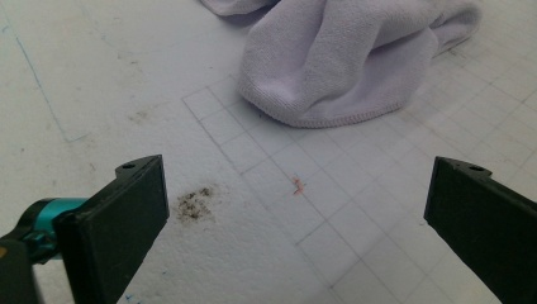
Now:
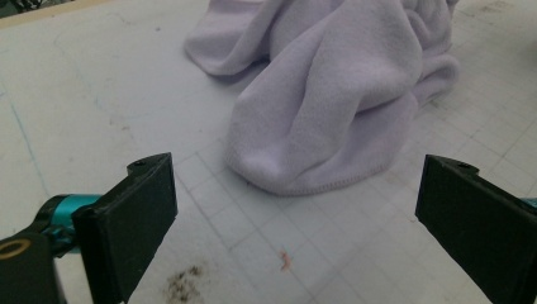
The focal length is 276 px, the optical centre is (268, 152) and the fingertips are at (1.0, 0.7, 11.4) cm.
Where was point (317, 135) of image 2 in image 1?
[334, 60]
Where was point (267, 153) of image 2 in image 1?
[281, 83]
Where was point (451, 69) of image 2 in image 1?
[474, 12]
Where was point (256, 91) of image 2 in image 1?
[272, 18]
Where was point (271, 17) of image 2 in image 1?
out of view
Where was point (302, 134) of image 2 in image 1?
[318, 59]
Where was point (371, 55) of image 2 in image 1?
out of view
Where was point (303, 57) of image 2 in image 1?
out of view
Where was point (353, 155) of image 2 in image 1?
[369, 91]
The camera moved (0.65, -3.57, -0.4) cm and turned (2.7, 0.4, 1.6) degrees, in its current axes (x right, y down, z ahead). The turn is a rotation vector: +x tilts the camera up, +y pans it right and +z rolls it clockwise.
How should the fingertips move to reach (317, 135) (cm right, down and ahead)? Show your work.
Same point in image 1: (334, 60)
Lens distortion: small
Without the rotation = (334, 60) rotated by (-2.7, -0.4, -1.6) degrees = (329, 73)
Shift in y = 73 − 135 = -62 px
Pixels from centre = 73 − 152 = -79 px
Depth = (focal length × move down − pixels from centre × move ahead) ÷ shift = (276 × (-3.57) − (-79) × (-0.4)) ÷ (-62) = (-985.32 − 31.6) ÷ (-62) = -1016.92 ÷ (-62) = 16.4 cm
Right of the camera = (x − centre x) × depth ÷ focal length = (317 − 268) × 16.4 ÷ 276 = 2.9 cm
Down from the camera = (y − centre y) × depth ÷ focal length = (135 − 152) × 16.4 ÷ 276 = -1.0 cm
From the fingertips = (right, down, depth) − fingertips = (2.9, -1.0, 16.4) − (1.0, 0.7, 11.4) = (1.9, -1.7, 5.0) cm
If I closed now, would that point be between the fingertips? no
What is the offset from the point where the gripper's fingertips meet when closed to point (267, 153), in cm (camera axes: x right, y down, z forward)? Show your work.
Same point in image 1: (281, 83)
Lens distortion: small
Without the rotation = (281, 83) rotated by (-2.7, -0.4, -1.6) degrees = (277, 96)
Shift in y = 96 − 153 = -57 px
Pixels from centre = 96 − 152 = -56 px
Depth = (focal length × move down − pixels from centre × move ahead) ÷ shift = (276 × (-3.57) − (-56) × (-0.4)) ÷ (-57) = (-985.32 − 22.4) ÷ (-57) = -1007.72 ÷ (-57) = 17.7 cm
Right of the camera = (x − centre x) × depth ÷ focal length = (267 − 268) × 17.7 ÷ 276 = -0.1 cm
Down from the camera = (y − centre y) × depth ÷ focal length = (153 − 152) × 17.7 ÷ 276 = 0.1 cm
From the fingertips = (right, down, depth) − fingertips = (-0.1, 0.1, 17.7) − (1.0, 0.7, 11.4) = (-1.1, -0.6, 6.3) cm
If I closed now, would that point be between the fingertips? no
